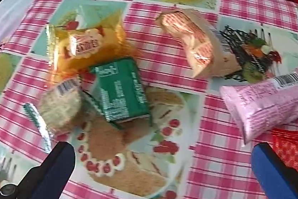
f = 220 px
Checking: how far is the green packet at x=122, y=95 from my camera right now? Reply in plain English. The distance from the camera to the green packet at x=122, y=95 comes out to 19.9 cm.
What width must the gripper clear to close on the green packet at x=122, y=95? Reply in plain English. A grasp on the green packet at x=122, y=95 requires a jaw opening of about 4.3 cm.
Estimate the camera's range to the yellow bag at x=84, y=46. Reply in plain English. The estimated depth of the yellow bag at x=84, y=46 from the camera is 21.5 cm.
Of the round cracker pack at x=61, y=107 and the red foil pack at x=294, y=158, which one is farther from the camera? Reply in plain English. Given the red foil pack at x=294, y=158 and the round cracker pack at x=61, y=107, the farther one from the lens is the round cracker pack.
